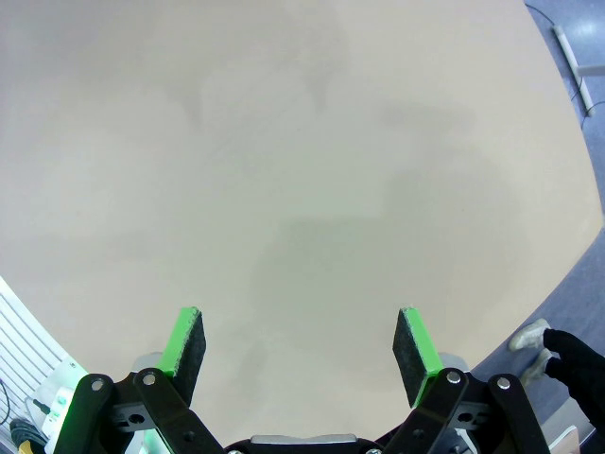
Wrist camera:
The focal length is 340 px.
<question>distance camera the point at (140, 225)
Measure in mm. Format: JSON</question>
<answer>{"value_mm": 253}</answer>
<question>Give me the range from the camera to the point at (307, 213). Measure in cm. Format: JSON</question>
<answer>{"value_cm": 27.3}</answer>
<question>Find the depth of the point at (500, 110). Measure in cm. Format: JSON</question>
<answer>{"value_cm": 27.8}</answer>
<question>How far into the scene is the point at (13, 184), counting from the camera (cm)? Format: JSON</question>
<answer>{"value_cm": 22.1}</answer>
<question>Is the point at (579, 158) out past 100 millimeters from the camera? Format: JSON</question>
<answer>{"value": true}</answer>
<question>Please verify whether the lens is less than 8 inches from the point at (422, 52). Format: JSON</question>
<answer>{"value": false}</answer>
